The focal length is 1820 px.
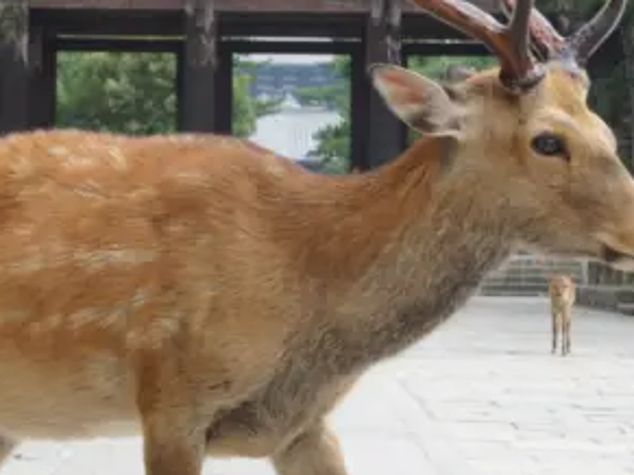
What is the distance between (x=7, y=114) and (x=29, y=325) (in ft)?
104

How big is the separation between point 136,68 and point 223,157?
44.8m

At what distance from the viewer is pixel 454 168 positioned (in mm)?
3817

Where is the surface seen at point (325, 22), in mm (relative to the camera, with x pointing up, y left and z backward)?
(4424, -181, -37547)

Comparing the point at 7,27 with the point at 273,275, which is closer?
the point at 273,275

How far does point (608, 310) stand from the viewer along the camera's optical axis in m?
34.0

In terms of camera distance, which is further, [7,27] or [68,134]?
[7,27]

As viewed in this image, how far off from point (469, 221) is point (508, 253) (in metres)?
0.11

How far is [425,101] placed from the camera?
3768 mm

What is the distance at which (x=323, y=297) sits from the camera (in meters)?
3.79

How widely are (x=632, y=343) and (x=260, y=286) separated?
18381 millimetres

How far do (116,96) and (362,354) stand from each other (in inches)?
1763

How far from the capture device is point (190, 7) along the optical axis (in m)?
35.3

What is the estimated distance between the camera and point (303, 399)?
3767 mm

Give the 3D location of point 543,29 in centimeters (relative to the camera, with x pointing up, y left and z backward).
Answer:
(46, -50, -400)

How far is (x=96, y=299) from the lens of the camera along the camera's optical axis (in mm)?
3820

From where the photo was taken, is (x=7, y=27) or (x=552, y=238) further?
(x=7, y=27)

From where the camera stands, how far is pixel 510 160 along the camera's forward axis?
12.4ft

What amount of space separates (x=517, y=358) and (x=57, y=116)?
97.0ft

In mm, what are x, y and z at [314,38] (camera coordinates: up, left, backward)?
(4586, 49, -41898)

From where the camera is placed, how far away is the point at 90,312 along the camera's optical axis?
3820 mm
